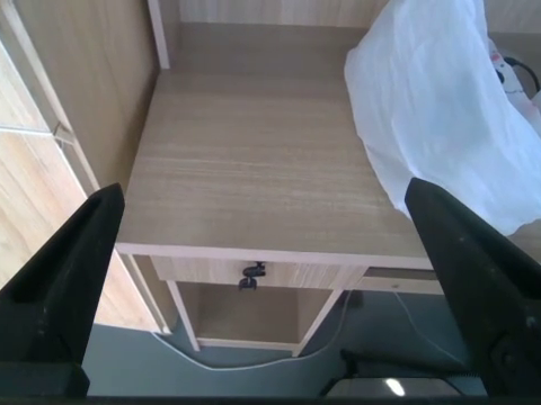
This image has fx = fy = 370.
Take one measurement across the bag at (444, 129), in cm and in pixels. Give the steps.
Physical size ≈ 22.6 cm
Edges: (373, 168), (520, 89)
Size in pixels = √((520 - 373)² + (168 - 89)²) = 167 px
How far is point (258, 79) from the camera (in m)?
0.60
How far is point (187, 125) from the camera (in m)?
0.54
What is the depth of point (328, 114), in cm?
55.4
